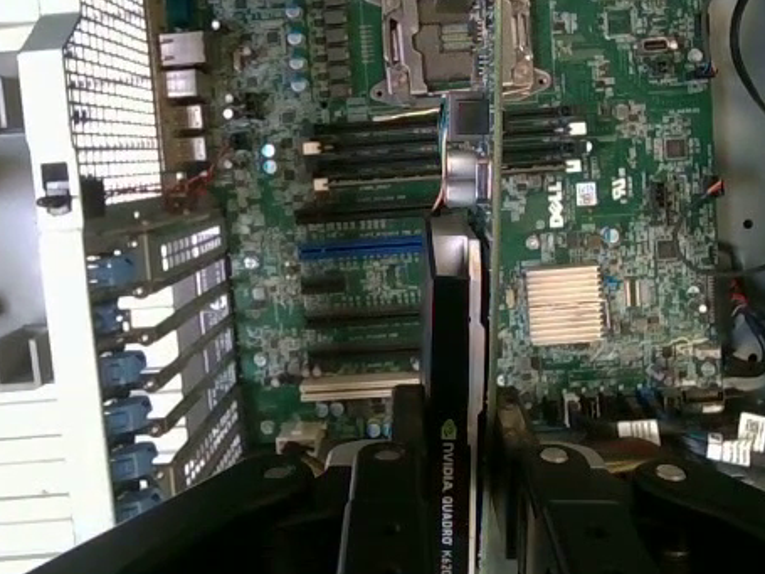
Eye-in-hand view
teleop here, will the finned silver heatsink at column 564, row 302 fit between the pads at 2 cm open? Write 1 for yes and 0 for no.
0
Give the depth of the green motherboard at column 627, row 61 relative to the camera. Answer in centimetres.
37.7 cm
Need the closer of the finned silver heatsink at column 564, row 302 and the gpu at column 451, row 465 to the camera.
the gpu
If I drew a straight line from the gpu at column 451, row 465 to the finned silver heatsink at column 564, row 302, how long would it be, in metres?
0.251 m
